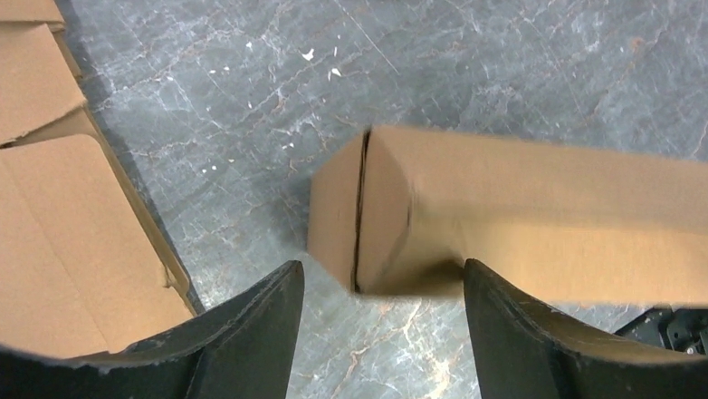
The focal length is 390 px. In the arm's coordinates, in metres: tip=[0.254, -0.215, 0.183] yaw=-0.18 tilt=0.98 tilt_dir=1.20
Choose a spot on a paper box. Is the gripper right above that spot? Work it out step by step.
Paper box: at (94, 281)
Where the gripper would land: (376, 266)
Gap right in the picture ≈ -0.154 m
Gap up in the picture ≈ -0.013 m
Picture right, in the arm's axes = (cos(yaw), sin(yaw)) = (cos(-0.18), sin(-0.18)) = (0.984, -0.179)
Picture up, in the arm's axes = (-sin(yaw), cos(yaw)) = (0.179, 0.984)
Move = gap right · picture right + gap up · picture up = -0.154 · (0.984, -0.179) + (-0.013) · (0.179, 0.984) = (-0.154, 0.015) m
Goal = tip + move = (0.254, -0.215) + (-0.154, 0.015) = (0.100, -0.200) m
Length of the move = √((-0.154)² + 0.015²) = 0.155 m
Lined up (within 0.02 m)? 0.155 ≥ 0.02, so no
